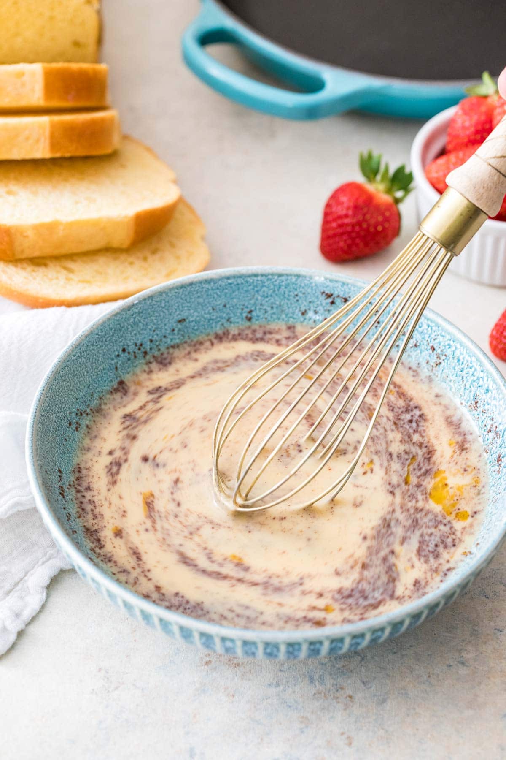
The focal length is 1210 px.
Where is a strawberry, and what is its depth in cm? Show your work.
Location: (364, 211)
Endpoints: (331, 261), (403, 164)
Size in the image = √((403 - 331)² + (261 - 164)²) = 121 px
Actual size ≈ 5.4 cm
Distance = focal length · actual size / size in the image = 1210 · 5.4 / 121 = 54.0 cm
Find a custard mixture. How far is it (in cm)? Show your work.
Location: (281, 541)
Endpoints: (74, 474), (481, 517)
Size in the image = √((481 - 74)² + (517 - 474)²) = 409 px
Actual size ≈ 14.1 cm
Distance = focal length · actual size / size in the image = 1210 · 14.1 / 409 = 41.7 cm
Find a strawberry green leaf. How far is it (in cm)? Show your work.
Location: (385, 177)
Endpoints: (359, 157), (408, 193)
Size in the image = √((408 - 359)² + (193 - 157)²) = 61 px
Actual size ≈ 2.7 cm
Distance = focal length · actual size / size in the image = 1210 · 2.7 / 61 = 53.6 cm
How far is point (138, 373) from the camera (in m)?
0.466
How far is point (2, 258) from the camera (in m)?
0.519
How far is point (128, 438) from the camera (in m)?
0.440
